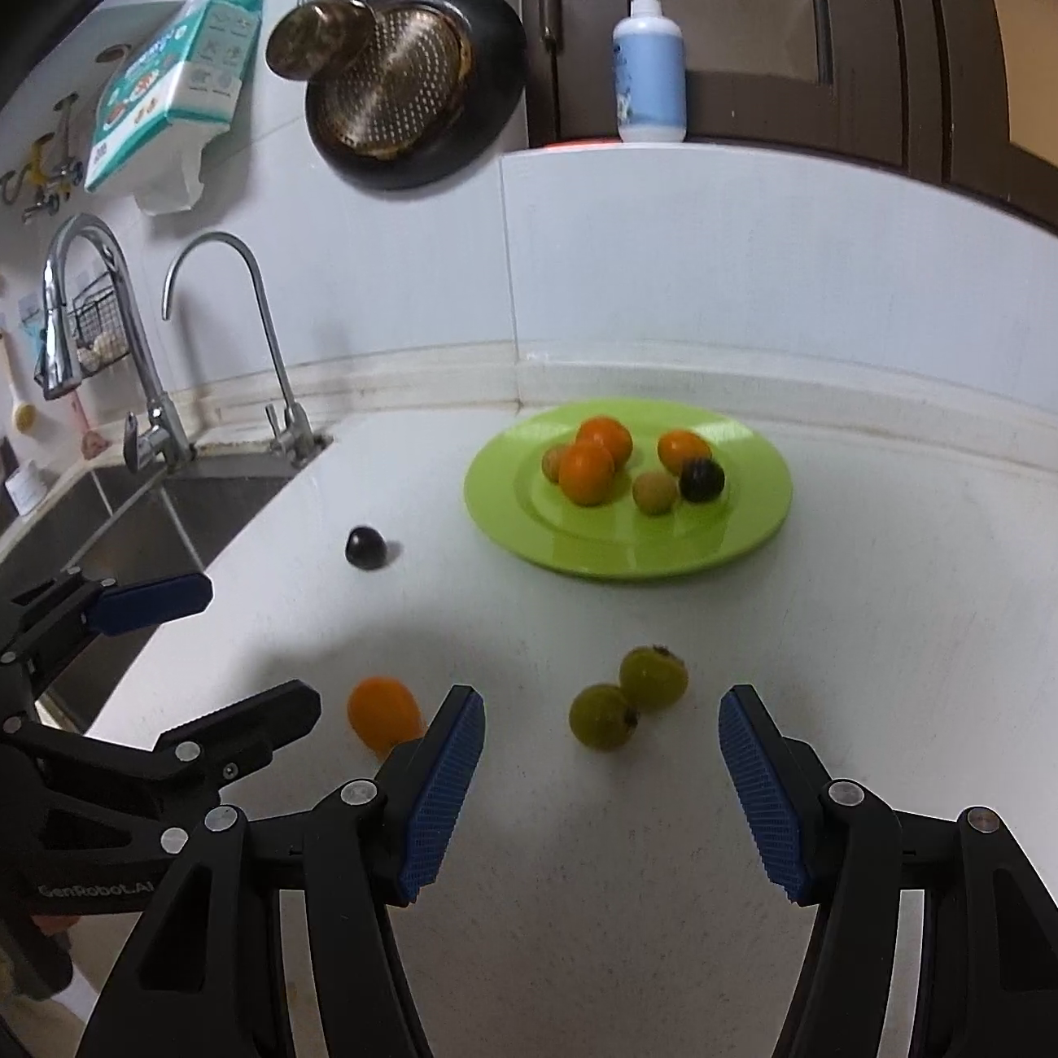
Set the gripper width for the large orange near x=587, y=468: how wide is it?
around 1.3 in
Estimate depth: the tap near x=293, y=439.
around 16.6 in
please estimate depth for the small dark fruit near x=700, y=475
around 12.2 in
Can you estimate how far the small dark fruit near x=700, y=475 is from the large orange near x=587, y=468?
around 2.8 in
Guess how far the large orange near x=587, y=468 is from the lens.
around 11.9 in
